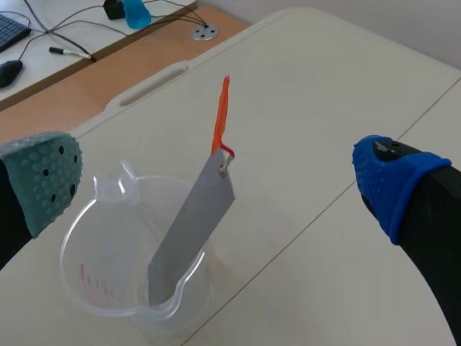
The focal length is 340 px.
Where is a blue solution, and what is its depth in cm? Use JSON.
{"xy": [137, 16], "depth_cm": 90.8}
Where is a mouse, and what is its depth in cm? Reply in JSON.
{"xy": [5, 73], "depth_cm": 81.0}
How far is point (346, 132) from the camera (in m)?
0.354
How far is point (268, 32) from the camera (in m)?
0.480
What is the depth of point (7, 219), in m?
0.083
